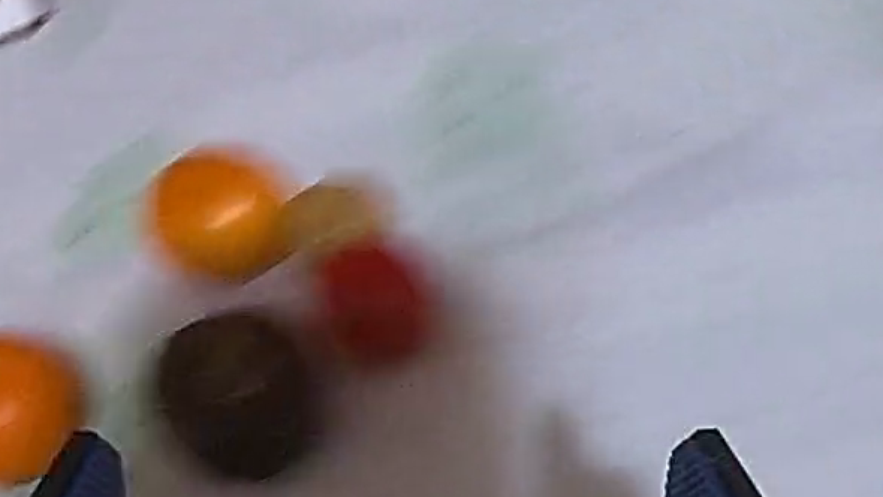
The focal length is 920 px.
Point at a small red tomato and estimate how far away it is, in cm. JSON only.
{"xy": [376, 300], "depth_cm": 20.6}
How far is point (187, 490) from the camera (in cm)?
20.0
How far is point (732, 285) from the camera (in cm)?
20.6
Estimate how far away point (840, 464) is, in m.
0.163
